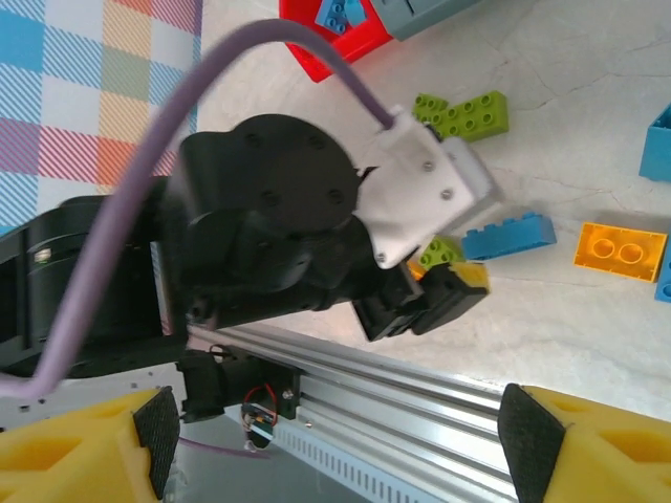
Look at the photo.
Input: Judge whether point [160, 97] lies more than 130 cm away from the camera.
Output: no
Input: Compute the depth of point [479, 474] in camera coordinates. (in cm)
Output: Approximately 36.0 cm.
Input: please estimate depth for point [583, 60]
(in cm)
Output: I'd say 30.9 cm.
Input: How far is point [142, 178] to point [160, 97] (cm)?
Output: I'd say 83.2 cm.
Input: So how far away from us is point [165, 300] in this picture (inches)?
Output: 7.8 in or so.
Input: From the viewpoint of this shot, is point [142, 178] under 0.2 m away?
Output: yes
